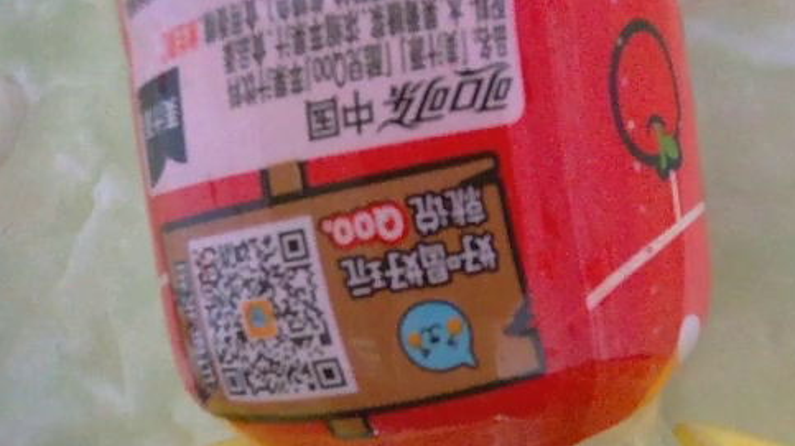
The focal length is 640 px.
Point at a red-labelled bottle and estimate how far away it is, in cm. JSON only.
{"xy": [412, 144], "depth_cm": 6.2}
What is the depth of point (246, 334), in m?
0.068
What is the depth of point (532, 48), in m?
0.063
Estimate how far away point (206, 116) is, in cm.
6.6
